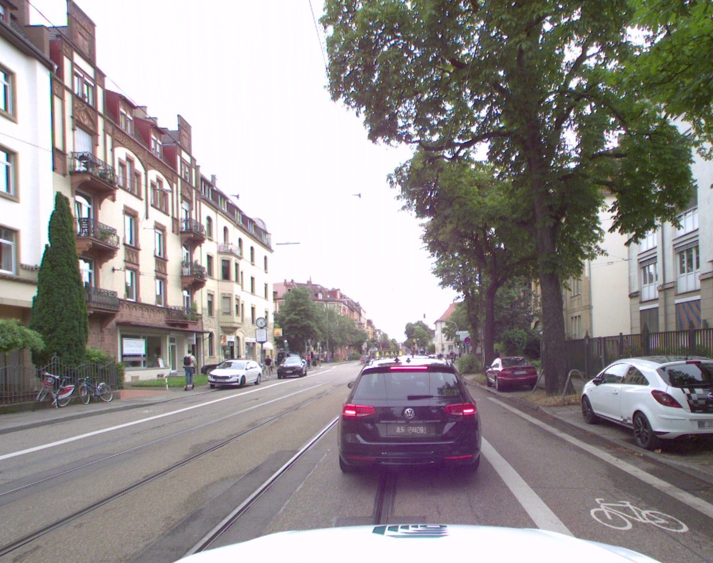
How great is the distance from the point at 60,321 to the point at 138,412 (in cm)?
496

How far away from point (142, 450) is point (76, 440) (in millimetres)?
2333

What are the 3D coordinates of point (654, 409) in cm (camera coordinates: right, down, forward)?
(467, 194, 646)

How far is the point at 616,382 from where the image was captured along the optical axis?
7.84 m

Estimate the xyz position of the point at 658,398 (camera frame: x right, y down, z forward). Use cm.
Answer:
(473, 178, 648)

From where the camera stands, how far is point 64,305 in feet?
56.3

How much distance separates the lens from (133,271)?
1241 inches

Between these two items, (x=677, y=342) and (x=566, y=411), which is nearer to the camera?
(x=566, y=411)

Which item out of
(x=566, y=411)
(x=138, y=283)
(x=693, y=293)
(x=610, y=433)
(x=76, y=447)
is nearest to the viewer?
(x=610, y=433)

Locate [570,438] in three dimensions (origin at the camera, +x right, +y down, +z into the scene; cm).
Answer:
(392, 282, 765)

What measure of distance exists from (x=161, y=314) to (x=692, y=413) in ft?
110

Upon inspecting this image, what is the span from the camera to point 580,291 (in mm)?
37067

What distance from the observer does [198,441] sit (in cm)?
847

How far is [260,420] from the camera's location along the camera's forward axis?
10967 mm

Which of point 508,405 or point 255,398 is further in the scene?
point 255,398

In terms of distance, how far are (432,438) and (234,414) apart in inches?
356

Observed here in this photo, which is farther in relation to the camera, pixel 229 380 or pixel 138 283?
pixel 138 283

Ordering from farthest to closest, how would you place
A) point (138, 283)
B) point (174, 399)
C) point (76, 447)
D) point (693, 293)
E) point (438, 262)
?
point (438, 262) → point (138, 283) → point (693, 293) → point (174, 399) → point (76, 447)

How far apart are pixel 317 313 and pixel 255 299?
26.0m

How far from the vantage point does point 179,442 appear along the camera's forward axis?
8.39 metres

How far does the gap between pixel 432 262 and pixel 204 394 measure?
19265mm

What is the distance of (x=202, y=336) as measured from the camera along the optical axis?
40.0m

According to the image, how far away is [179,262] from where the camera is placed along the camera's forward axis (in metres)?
37.4
